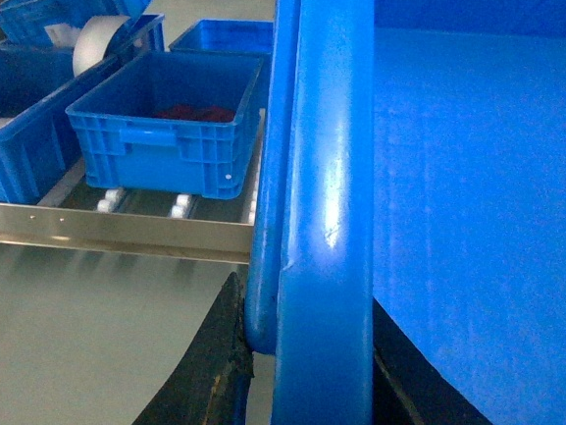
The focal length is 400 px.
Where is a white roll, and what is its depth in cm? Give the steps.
Position in the image: (98, 31)
Edge pixels: (74, 73), (110, 16)
Size in the image = √((110 - 74)² + (73 - 16)²) = 67 px
Physical size ≈ 18.6 cm
Depth = focal length · physical size / size in the image = 400 · 18.6 / 67 = 111.0 cm
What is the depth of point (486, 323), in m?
0.213
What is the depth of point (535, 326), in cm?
21.7
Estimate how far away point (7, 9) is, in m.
1.042
